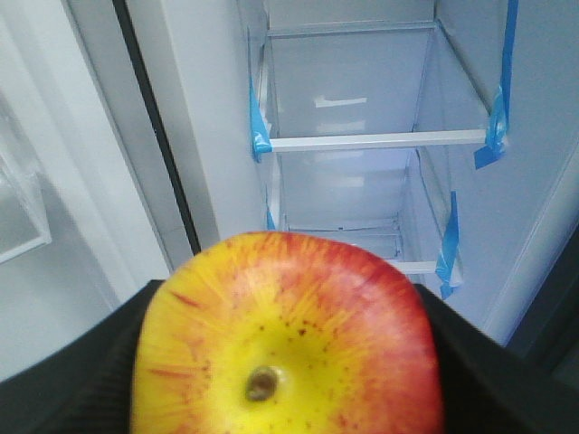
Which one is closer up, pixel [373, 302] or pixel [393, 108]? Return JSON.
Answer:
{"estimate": "pixel [373, 302]"}
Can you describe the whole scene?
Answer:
A yellow and red apple fills the lower middle of the view, with dark, blurry shapes on either side of it. Behind it is an open white compartment with shelves, and pieces of blue tape are stuck along the shelf edges. The shelves look empty.
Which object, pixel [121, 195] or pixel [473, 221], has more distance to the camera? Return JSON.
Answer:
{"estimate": "pixel [473, 221]"}
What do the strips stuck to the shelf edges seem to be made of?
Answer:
They seem to be made of adhesive tape.
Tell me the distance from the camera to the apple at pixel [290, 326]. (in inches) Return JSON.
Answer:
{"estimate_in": 3.3}
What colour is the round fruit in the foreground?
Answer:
It is yellow with red patches.
